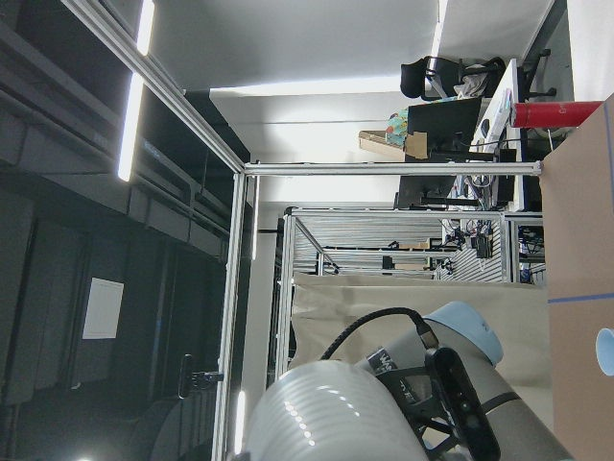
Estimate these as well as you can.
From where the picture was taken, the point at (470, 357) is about 0.422 m away.
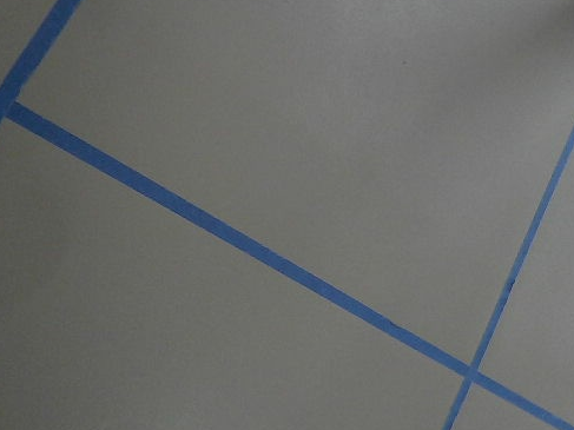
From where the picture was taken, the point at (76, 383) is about 0.319 m away.
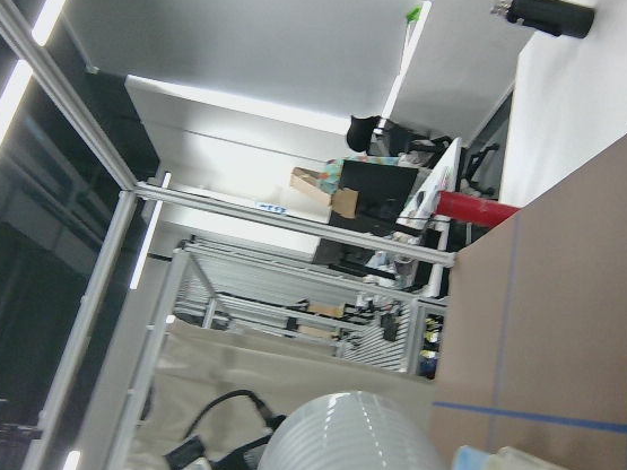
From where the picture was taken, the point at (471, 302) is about 1.234 m away.
